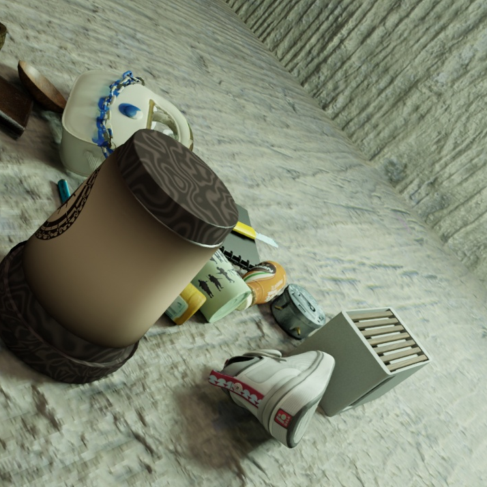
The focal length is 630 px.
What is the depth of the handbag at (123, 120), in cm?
94.2
